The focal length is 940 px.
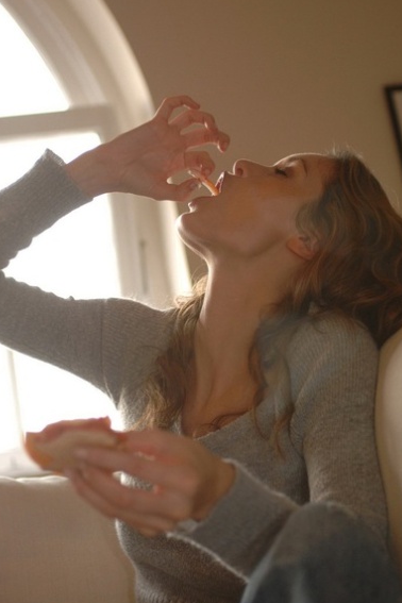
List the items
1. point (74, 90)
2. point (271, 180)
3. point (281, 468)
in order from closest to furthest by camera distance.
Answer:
1. point (281, 468)
2. point (271, 180)
3. point (74, 90)

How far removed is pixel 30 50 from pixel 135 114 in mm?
430

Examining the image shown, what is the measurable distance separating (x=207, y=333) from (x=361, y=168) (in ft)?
1.38

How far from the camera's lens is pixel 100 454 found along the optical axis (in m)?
0.98

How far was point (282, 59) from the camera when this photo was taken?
280 centimetres

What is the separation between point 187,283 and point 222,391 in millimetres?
1071

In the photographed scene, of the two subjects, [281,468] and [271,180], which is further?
[271,180]

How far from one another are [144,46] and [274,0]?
17.1 inches

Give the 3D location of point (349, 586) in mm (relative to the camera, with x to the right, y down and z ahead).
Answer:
(142, 273, 898)

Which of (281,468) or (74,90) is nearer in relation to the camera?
(281,468)

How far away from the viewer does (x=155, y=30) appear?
2.75m

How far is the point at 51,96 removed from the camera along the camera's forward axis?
2.99 meters

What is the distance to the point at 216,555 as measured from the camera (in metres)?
1.06

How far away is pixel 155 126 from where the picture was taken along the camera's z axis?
1.88 meters

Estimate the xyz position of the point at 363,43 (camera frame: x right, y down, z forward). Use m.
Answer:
(0.49, -0.78, 2.84)

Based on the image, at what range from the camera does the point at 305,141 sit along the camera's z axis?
274 centimetres

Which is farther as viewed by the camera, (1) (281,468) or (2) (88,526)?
(2) (88,526)

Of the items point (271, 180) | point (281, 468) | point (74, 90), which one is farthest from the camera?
point (74, 90)

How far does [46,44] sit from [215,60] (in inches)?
23.5

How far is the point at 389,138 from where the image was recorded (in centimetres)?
280

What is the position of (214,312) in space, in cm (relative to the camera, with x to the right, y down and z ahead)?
(2, 2, 166)

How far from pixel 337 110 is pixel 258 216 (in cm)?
125

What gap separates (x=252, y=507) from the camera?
1040 mm
